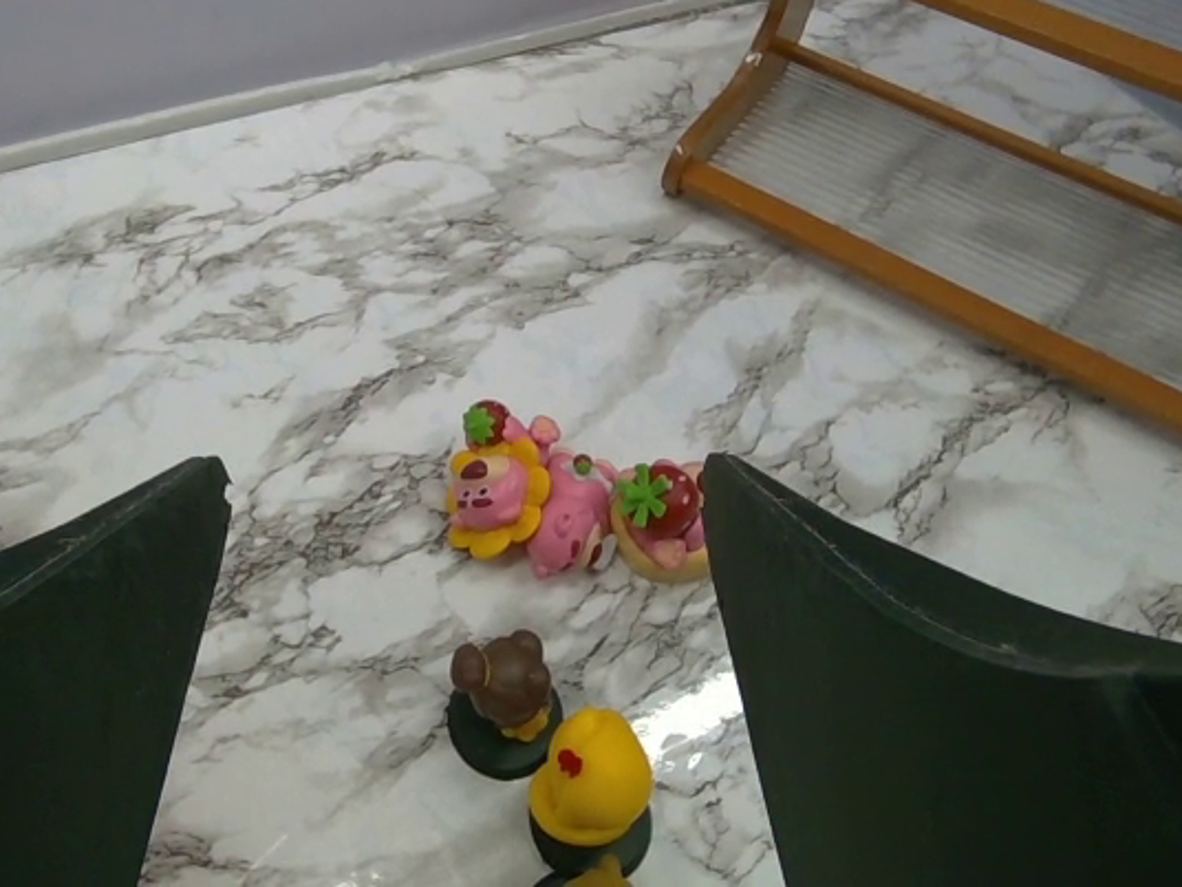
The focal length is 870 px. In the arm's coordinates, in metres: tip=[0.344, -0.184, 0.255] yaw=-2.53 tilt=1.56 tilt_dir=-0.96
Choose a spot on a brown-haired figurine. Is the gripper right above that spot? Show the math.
Brown-haired figurine: at (503, 709)
Going straight down, the gripper lands at: (442, 801)
Offset right in the image ~ 0.021 m
Offset up in the image ~ 0.019 m
Image right, in the arm's axes = (cos(yaw), sin(yaw)) = (cos(-2.53), sin(-2.53)) = (-0.819, -0.574)
Image up, in the arm's axes = (-sin(yaw), cos(yaw)) = (0.574, -0.819)
Move = offset right * image right + offset up * image up = 0.021 * (-0.819, -0.574) + 0.019 * (0.574, -0.819) = (-0.006, -0.028) m
New position = tip + move = (0.344, -0.184) + (-0.006, -0.028) = (0.338, -0.212) m
Length of the move = sqrt((-0.006)**2 + (-0.028)**2) = 0.029 m
Lined up (within 0.02 m)? 0.029 >= 0.02, so no
